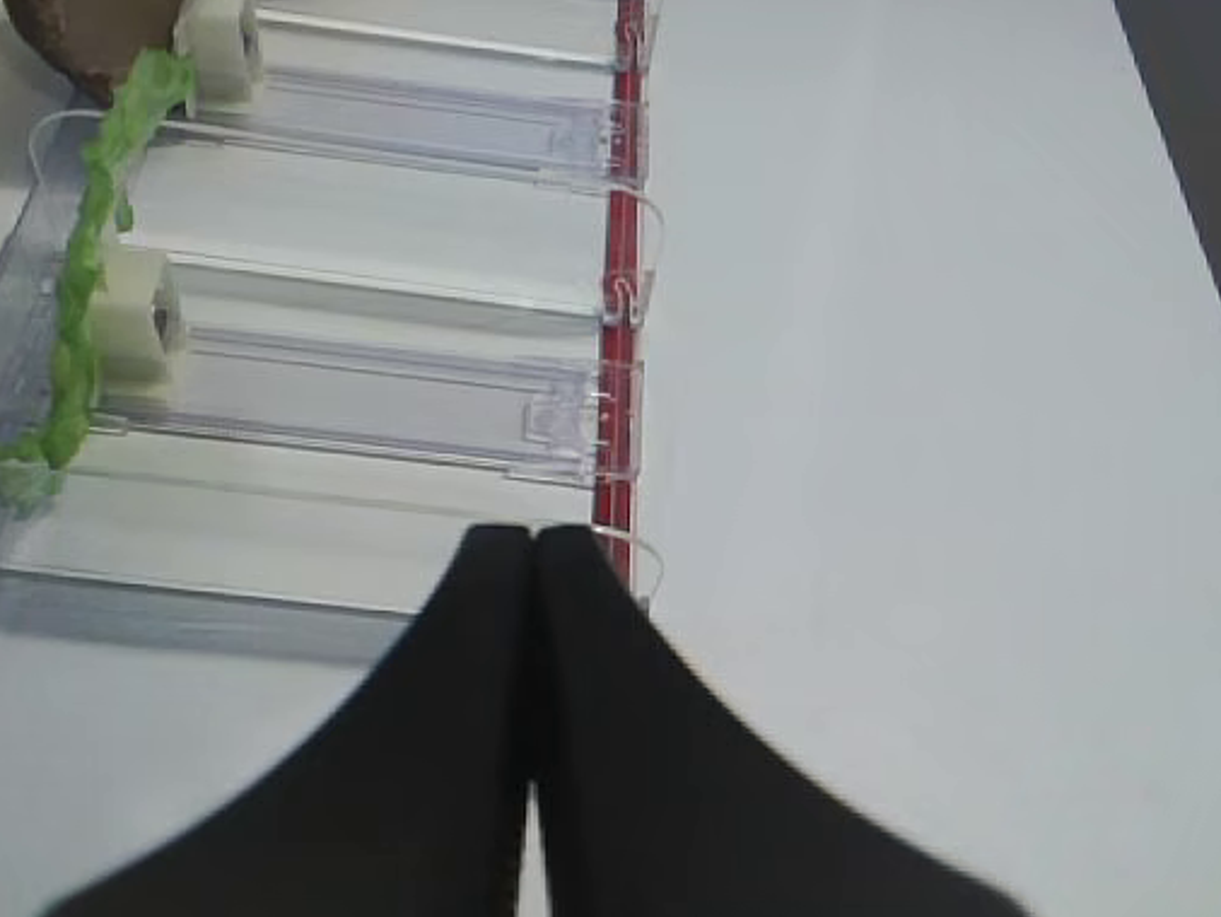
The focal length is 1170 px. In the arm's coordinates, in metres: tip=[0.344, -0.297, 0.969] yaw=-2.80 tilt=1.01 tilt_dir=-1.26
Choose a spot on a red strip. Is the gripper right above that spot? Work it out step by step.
Red strip: pixel (611, 283)
Where the gripper would land: (491, 912)
Offset right in the image ≈ 0.034 m
Offset up in the image ≈ 0.182 m
Image right, in the arm's axes = (cos(yaw), sin(yaw)) = (cos(-2.80), sin(-2.80)) = (-0.942, -0.335)
Image up, in the arm's axes = (-sin(yaw), cos(yaw)) = (0.335, -0.942)
Move = offset right × image right + offset up × image up = 0.034 × (-0.942, -0.335) + 0.182 × (0.335, -0.942) = (0.029, -0.183) m
New position = tip + move = (0.344, -0.297) + (0.029, -0.183) = (0.373, -0.480) m
Length of the move = √(0.029² + (-0.183)²) = 0.185 m
Lined up (within 0.02 m)? 0.185 ≥ 0.02, so no
